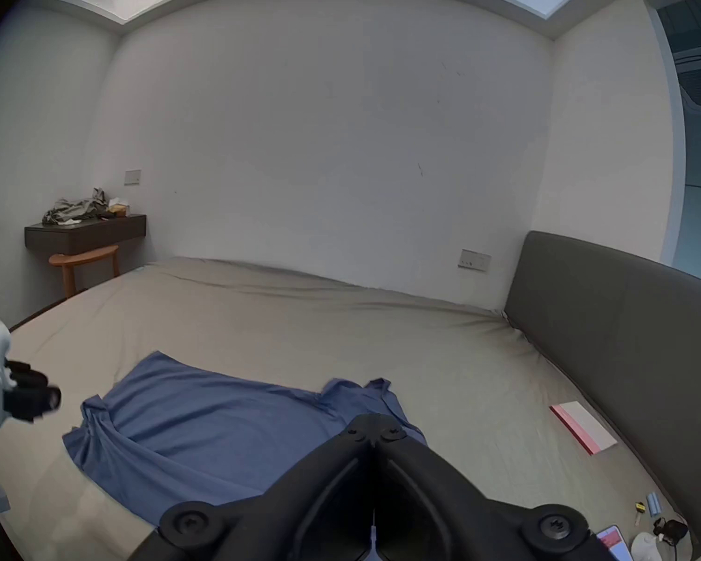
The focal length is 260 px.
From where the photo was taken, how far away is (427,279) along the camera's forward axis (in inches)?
53.41

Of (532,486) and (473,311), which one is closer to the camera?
(532,486)

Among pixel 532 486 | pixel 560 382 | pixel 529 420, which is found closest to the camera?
pixel 532 486

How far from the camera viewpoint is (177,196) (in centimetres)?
134.3

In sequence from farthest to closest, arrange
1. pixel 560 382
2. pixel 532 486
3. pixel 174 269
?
pixel 174 269
pixel 560 382
pixel 532 486

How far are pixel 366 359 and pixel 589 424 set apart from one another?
0.711 meters

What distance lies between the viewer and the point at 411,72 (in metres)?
1.084

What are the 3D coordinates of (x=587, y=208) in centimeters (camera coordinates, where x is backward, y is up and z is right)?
(-80.1, 34.0, 99.4)

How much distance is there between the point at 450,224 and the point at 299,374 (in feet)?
3.445

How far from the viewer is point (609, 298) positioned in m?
0.586

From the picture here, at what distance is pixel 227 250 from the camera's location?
140.1cm

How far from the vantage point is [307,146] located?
1232 millimetres

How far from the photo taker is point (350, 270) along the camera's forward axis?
137.5 centimetres

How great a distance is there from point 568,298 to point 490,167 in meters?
0.773

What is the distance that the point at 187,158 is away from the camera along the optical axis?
128.1cm

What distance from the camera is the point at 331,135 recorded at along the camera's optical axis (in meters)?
1.210

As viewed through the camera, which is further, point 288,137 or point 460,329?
point 288,137

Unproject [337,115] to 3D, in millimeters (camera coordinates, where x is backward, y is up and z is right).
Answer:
(-1180, 830, -83)

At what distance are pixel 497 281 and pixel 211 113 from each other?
1.891 meters

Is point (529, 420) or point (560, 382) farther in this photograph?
point (560, 382)

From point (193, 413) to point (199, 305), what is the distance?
0.545 m

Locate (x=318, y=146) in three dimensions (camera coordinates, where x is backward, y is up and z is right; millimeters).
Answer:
(-1230, 674, -172)

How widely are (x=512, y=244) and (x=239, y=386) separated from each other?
142.4 centimetres
